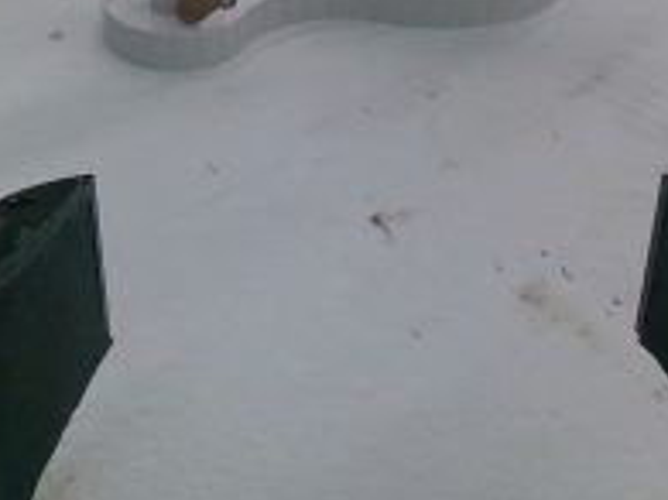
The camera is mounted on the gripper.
Operator: I want to know how far point (220, 248) is from the camera. Round it.
Robot: 22 centimetres.
Operator: I want to know how far point (63, 18) is from the camera. Round it.
Robot: 30 centimetres.
Operator: I want to know how far point (392, 227) is from the camera. Round it.
Robot: 23 centimetres.
Operator: I want to know how far point (618, 296) is from the camera. Round it.
Robot: 22 centimetres.
